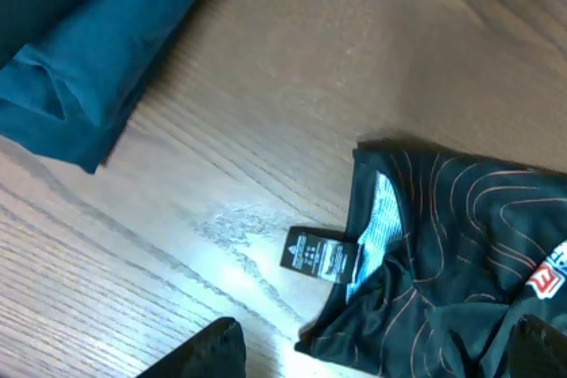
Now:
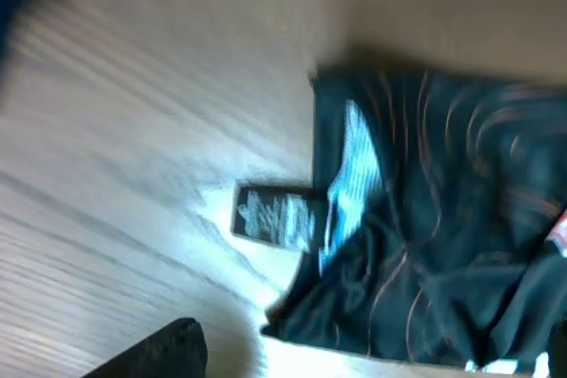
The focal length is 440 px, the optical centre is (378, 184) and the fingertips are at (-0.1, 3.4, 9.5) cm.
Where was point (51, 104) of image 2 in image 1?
[147, 165]
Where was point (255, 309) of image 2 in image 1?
[279, 334]
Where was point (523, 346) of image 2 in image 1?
[504, 374]
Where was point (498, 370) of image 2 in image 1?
out of view
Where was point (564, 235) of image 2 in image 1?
[540, 281]
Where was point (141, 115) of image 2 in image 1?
[210, 176]
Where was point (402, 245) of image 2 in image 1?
[413, 282]
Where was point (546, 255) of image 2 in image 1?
[524, 298]
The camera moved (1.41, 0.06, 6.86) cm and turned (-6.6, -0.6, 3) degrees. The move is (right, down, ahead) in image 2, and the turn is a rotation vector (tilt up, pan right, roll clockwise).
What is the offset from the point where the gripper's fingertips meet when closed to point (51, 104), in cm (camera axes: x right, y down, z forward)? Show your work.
In image 1: (147, 165)
Lens distortion: small
Corrected for the turn = (147, 165) rotated by (6.6, 0.6, -3) degrees = (149, 126)
Parallax in x = 149 - 51 = 98 px
Pixels from centre = 149 - 378 = -229 px
Depth = (focal length · move right - pixels from centre · move ahead) / parallax = (440 · 1.41 - (-229) · 6.86) / 98 = (620.4 - (-1570.94)) / 98 = 2191.34 / 98 = 22.4 cm
Right of the camera ≈ -16.9 cm
Down from the camera ≈ -4.1 cm
From the fingertips = (right, down, depth) - fingertips = (-16.9, -4.1, 22.4) - (-0.1, 3.4, 9.5) = (-16.8, -7.5, 12.9) cm
Between the fingers? no
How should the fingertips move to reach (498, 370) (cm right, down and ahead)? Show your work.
In image 1: out of view, so can't triangulate
Estimated depth ≈ 27.7 cm
Right of the camera ≈ 7.7 cm
Down from the camera ≈ 11.8 cm
From the fingertips = (right, down, depth) - fingertips = (7.7, 11.8, 27.7) - (-0.1, 3.4, 9.5) = (7.8, 8.4, 18.2) cm
Between the fingers? no
